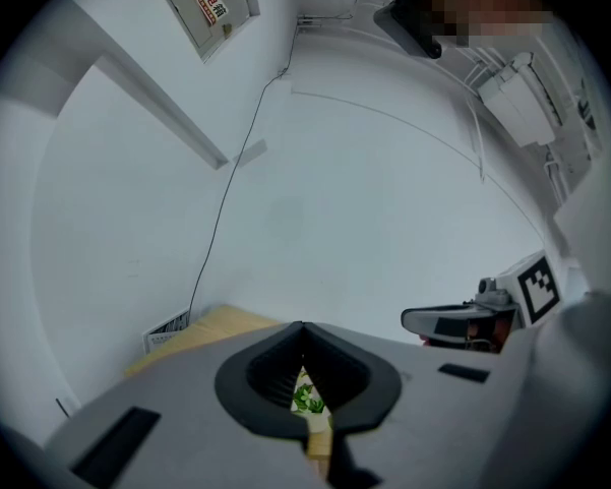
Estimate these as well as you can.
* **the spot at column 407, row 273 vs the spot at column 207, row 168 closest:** spot at column 207, row 168
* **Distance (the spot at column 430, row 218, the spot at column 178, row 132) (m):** 1.297
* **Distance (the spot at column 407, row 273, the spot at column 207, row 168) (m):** 1.180
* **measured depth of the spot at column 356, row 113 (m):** 0.796
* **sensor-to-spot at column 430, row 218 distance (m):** 0.791
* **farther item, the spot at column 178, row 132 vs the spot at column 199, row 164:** spot at column 199, row 164
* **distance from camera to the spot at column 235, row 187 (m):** 0.780
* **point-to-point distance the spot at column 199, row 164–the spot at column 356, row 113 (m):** 0.970
